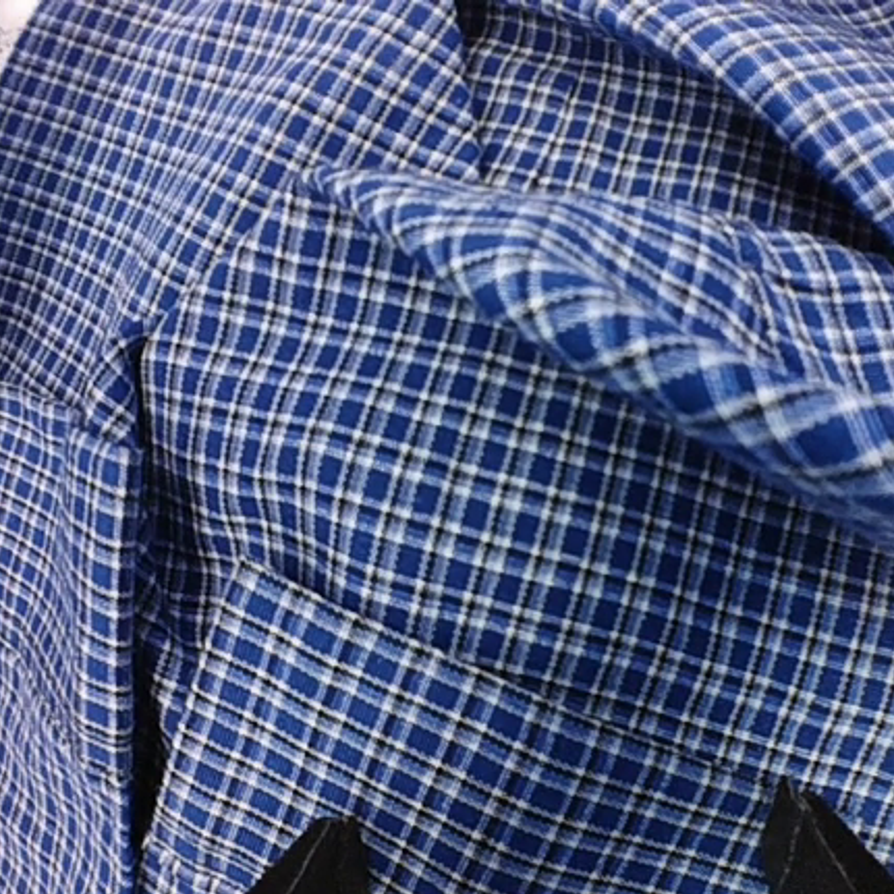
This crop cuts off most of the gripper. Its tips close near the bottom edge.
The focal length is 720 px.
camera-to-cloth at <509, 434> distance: 4.0 in.
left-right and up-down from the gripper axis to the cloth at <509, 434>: Left 0.2 in; up 2.0 in.
